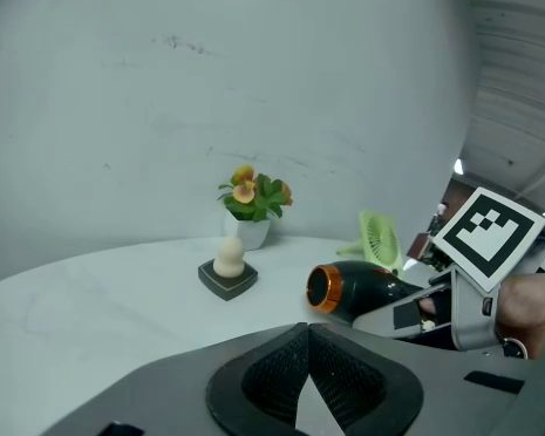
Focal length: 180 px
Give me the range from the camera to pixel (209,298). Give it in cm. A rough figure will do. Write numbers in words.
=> twenty-one centimetres
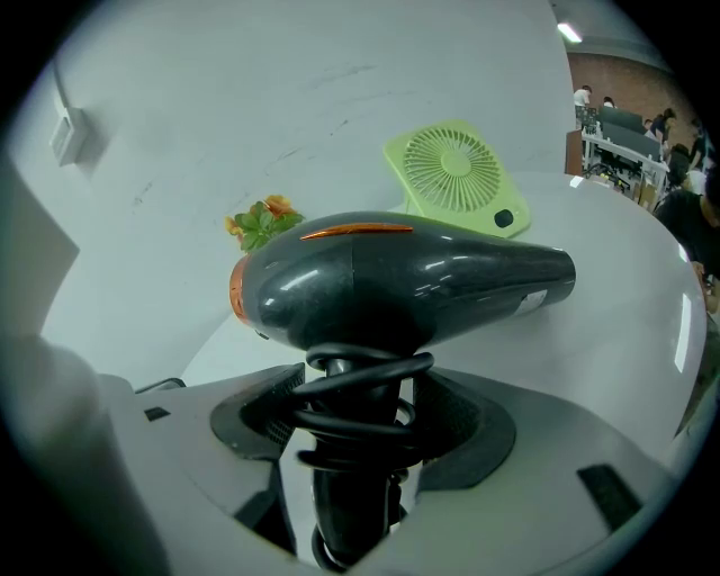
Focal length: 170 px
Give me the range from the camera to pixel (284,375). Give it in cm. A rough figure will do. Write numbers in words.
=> nine centimetres
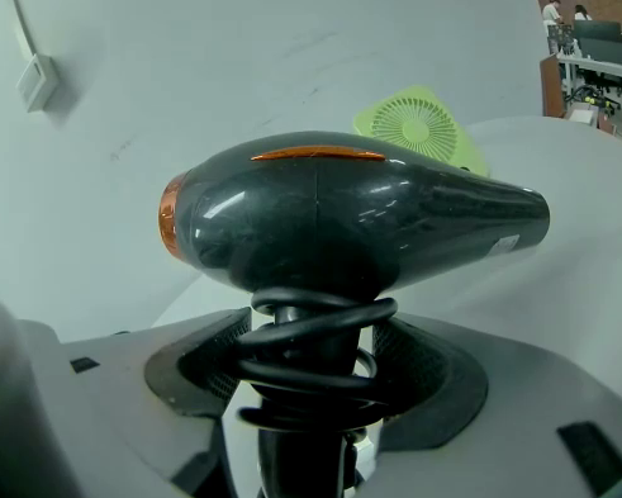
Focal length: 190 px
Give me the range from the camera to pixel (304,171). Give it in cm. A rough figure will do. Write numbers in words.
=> seven centimetres
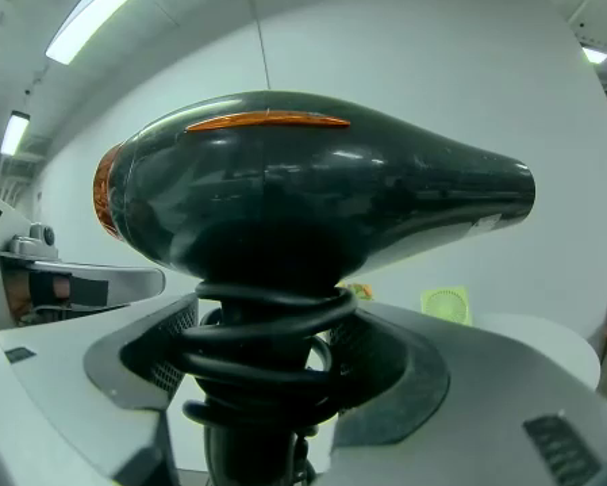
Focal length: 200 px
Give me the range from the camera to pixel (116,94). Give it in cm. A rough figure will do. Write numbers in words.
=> eighty-four centimetres
